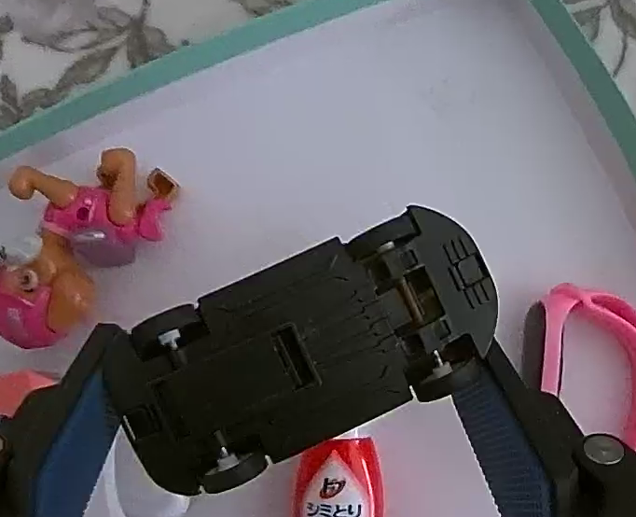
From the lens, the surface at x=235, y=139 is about 0.21 m away.
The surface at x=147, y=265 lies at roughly 0.20 m from the camera.
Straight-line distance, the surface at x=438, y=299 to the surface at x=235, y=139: 0.13 m.
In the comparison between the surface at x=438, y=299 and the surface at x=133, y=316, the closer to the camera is the surface at x=438, y=299.
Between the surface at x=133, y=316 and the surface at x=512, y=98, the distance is 0.16 m.
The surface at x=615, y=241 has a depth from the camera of 0.19 m.
